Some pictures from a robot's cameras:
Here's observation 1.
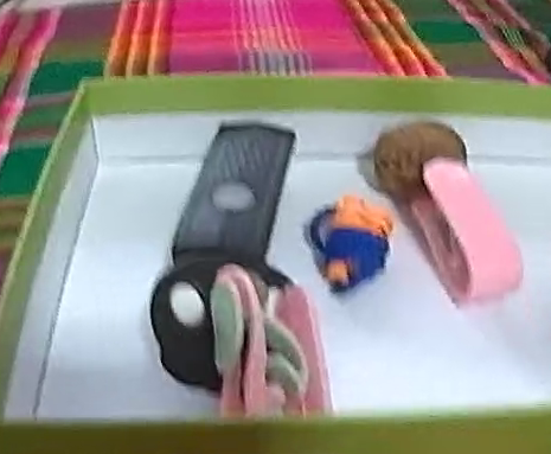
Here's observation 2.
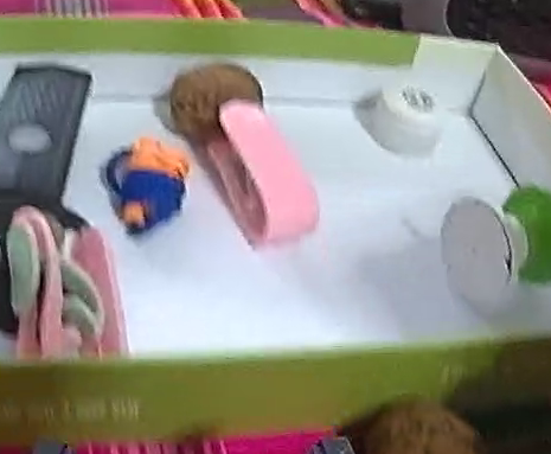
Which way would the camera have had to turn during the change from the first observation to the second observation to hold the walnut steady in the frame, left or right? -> Left
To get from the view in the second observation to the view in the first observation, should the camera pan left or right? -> Left
